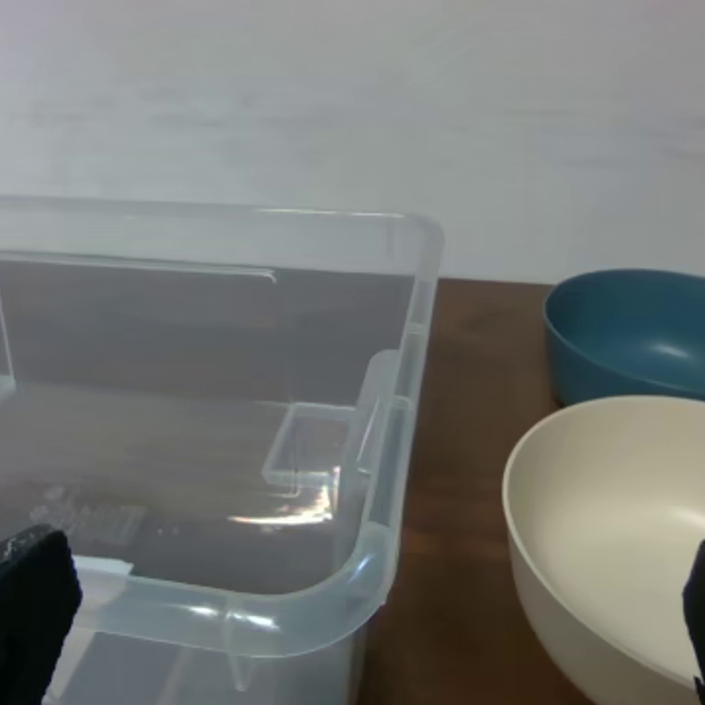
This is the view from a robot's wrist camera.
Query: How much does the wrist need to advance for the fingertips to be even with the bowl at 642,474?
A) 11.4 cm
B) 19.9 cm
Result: B
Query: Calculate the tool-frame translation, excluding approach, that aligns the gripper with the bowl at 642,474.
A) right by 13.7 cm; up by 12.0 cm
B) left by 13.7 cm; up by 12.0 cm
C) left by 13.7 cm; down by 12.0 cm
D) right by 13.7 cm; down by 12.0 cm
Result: D
